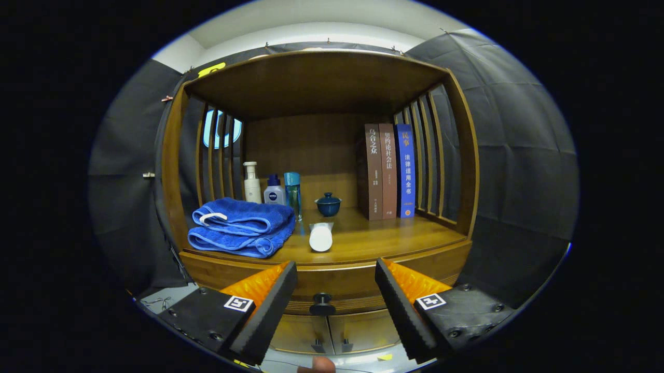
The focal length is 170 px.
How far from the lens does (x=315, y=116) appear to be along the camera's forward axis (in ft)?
1.719

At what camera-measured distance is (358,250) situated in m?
0.253

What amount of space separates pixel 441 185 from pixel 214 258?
0.472 m

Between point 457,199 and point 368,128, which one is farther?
point 457,199

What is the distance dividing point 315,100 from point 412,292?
0.496 meters

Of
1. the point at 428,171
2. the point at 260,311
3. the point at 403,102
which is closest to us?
the point at 260,311

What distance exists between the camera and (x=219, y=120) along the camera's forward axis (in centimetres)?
34.9

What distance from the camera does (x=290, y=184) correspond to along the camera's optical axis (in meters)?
0.407

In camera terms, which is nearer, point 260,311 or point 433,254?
point 260,311

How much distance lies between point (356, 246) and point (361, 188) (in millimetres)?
256

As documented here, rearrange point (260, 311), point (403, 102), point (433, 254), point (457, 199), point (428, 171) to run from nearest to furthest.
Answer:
point (260, 311) < point (433, 254) < point (428, 171) < point (403, 102) < point (457, 199)

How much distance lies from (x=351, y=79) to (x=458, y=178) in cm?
75.7

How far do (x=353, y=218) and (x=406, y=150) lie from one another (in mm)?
243

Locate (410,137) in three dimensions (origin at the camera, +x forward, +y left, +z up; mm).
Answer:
(379, -185, 163)

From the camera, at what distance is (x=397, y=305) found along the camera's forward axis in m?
0.074

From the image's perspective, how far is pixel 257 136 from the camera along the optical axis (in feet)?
1.698

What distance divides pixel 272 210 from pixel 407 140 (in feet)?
1.194

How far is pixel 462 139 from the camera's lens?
0.231m

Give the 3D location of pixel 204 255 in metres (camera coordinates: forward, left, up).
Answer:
(0.210, 0.230, -0.124)

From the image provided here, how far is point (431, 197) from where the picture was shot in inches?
14.98

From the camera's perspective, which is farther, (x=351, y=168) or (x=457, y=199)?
(x=457, y=199)

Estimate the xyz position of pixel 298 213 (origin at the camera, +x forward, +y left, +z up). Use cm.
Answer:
(43.8, 10.0, -6.2)

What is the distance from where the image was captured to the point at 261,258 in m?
0.221
